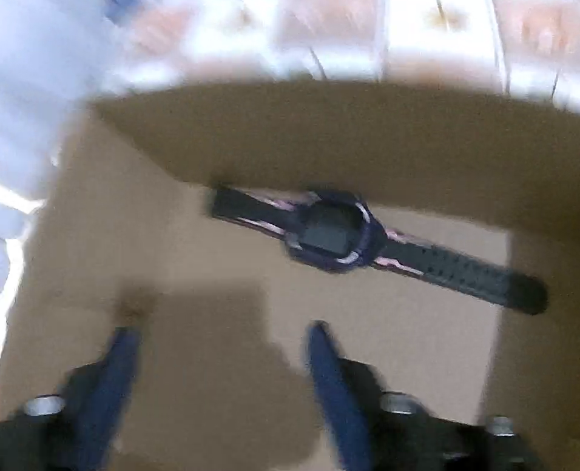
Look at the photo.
I'd like to know which is nearer the camera: the spot at column 369, row 88 or the spot at column 155, row 51. Reply in plain English. -> The spot at column 369, row 88.
Are the camera and the spot at column 486, row 267 separated by more than 46 cm? -> no
What's the depth to the spot at column 5, row 273? (in centimeters) Roughly is fine. Reply in plain English. -> I'd estimate 103 cm.
Work out how far the spot at column 456, row 276 is from the camera's viewpoint. (in centimeters) Roughly is fine. Reply in plain English. -> 23 cm or so.
Looking at this photo, what's the depth of the spot at column 266, row 244? (in centimeters) Roughly is fine. Reply in plain English. -> Looks like 28 cm.
So how far away from us is the spot at column 14, row 396 in this picture? (in centimeters) Roughly is fine. Reply in plain English. -> The spot at column 14, row 396 sits about 16 cm away.
How far are the spot at column 369, row 88 and the spot at column 456, row 276 from each other? (in centimeters) Roughly is fine. Reply in plain English. -> They're about 13 cm apart.
